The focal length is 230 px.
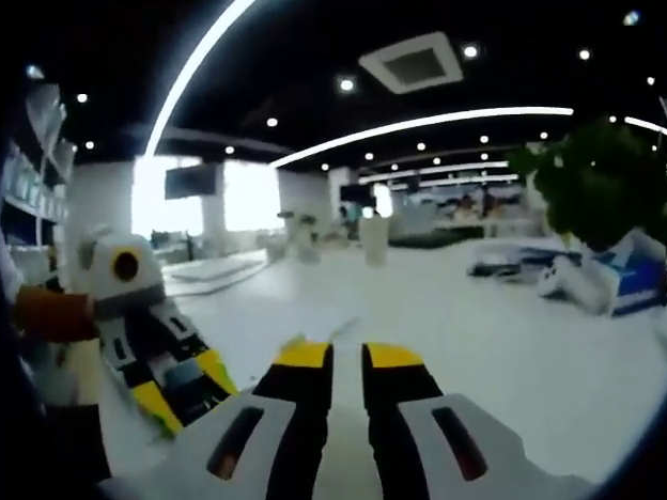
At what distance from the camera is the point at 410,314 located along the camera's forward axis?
0.876 feet

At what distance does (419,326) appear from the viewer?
9.15 inches

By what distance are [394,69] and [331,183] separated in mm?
3880

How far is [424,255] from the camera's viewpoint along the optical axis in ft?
2.146

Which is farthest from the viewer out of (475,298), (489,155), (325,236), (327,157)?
(327,157)

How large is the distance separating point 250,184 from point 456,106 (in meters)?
4.522

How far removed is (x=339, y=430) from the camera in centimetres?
10.6

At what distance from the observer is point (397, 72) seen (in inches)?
79.74

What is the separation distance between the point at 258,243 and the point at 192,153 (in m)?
2.433

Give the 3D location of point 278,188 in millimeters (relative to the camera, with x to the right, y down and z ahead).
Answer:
(-1354, -1493, 5316)

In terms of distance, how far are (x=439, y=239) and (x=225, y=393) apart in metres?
0.902

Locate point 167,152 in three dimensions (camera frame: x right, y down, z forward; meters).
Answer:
(-3.262, -1.842, 3.236)

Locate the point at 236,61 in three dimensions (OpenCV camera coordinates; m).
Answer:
(-1.194, -2.220, 1.820)

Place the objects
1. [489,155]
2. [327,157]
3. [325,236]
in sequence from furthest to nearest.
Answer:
[327,157], [489,155], [325,236]

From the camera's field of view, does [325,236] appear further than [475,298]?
Yes

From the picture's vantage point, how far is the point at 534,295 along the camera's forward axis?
229 mm

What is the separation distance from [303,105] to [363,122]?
52.19 inches

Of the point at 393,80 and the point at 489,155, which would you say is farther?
the point at 489,155

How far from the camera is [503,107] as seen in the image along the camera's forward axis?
255.3cm

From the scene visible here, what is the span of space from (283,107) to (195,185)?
86.07 inches

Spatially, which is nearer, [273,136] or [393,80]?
[393,80]

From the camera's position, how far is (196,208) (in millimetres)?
3791

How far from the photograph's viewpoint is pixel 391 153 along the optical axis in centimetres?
514.7
